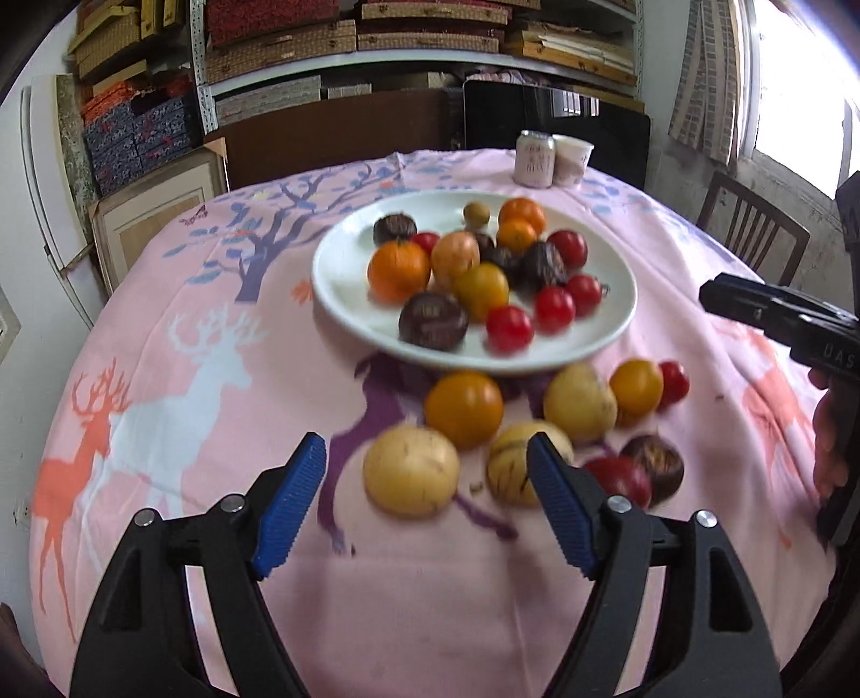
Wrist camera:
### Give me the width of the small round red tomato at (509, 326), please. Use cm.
2.7 cm.

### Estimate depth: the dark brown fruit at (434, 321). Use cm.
19.1 cm.

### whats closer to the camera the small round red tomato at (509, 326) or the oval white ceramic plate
The small round red tomato.

